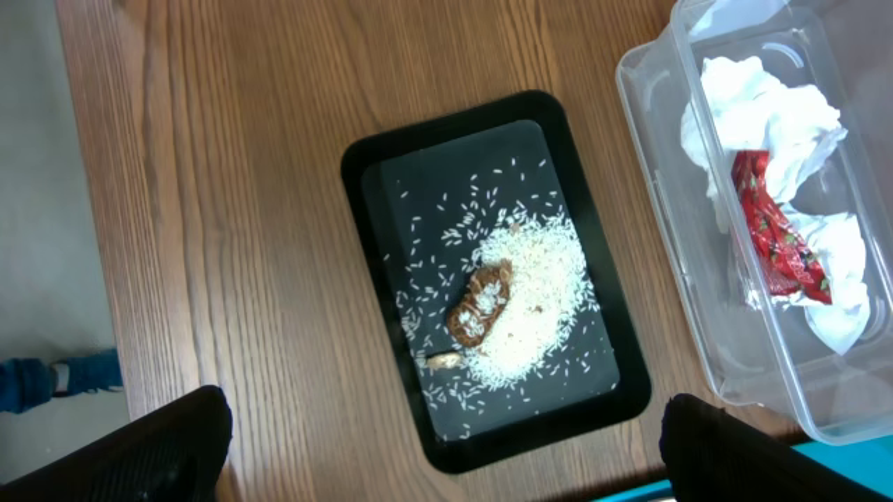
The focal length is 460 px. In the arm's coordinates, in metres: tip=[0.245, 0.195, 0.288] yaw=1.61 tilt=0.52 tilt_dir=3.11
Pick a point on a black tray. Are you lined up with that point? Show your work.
Black tray: at (410, 165)
Spot straight below the gripper: (431, 314)
Error right in the picture ≈ -0.020 m
Error up in the picture ≈ 0.130 m
Picture right, in the arm's axes = (cos(yaw), sin(yaw)) = (cos(1.61), sin(1.61)) = (-0.039, 0.999)
Picture up, in the arm's axes = (-sin(yaw), cos(yaw)) = (-0.999, -0.039)
Move = error right × picture right + error up × picture up = -0.020 × (-0.039, 0.999) + 0.130 × (-0.999, -0.039) = (-0.129, -0.025) m
New position = tip + move = (0.245, 0.195) + (-0.129, -0.025) = (0.116, 0.170) m
Length of the move = √((-0.129)² + (-0.025)²) = 0.131 m
Lined up (within 0.02 m)? 0.131 ≥ 0.02, so no
